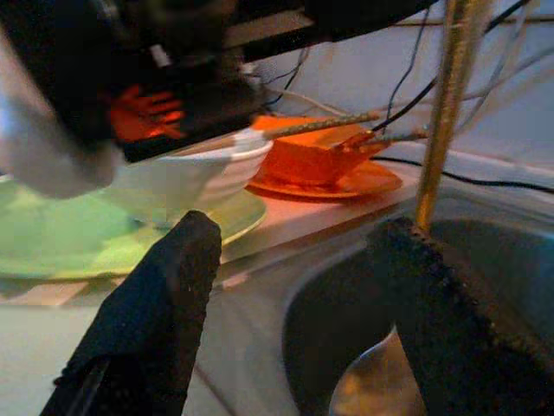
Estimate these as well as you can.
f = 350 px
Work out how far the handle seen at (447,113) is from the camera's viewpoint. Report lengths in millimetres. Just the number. 92
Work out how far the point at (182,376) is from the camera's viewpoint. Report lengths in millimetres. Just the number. 69
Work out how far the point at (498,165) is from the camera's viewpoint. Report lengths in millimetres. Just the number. 440
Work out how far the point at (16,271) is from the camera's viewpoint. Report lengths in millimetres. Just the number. 187
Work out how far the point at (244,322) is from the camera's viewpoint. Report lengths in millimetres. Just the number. 183
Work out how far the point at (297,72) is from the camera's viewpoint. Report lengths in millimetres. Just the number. 669
